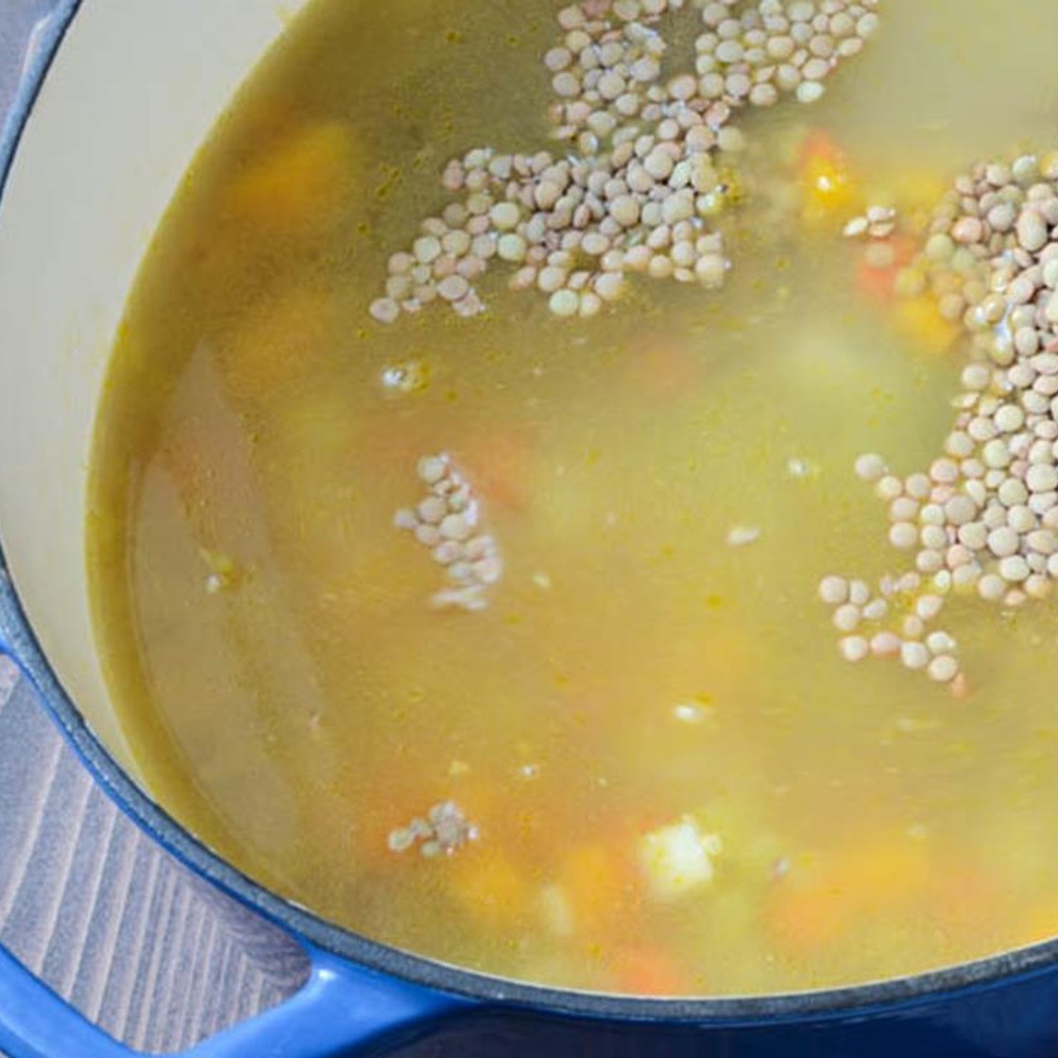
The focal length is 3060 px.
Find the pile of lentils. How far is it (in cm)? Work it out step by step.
Pixel: (453, 536)
Endpoints: (427, 455), (478, 609)
Size in the image = sqrt((478 - 427)^2 + (609 - 455)^2) = 162 px
Real size ≈ 2.9 cm
Distance = focal length * real size / size in the image = 3060 * 2.9 / 162 = 54.8 cm
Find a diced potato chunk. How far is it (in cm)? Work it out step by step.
Pixel: (678, 859)
Endpoints: (651, 889), (703, 833)
Size in the image = sqrt((703 - 651)^2 + (889 - 833)^2) = 76 px
Real size ≈ 1.3 cm
Distance = focal length * real size / size in the image = 3060 * 1.3 / 76 = 52.3 cm
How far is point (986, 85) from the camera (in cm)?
58.5
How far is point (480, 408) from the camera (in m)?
0.556
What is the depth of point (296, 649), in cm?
53.2
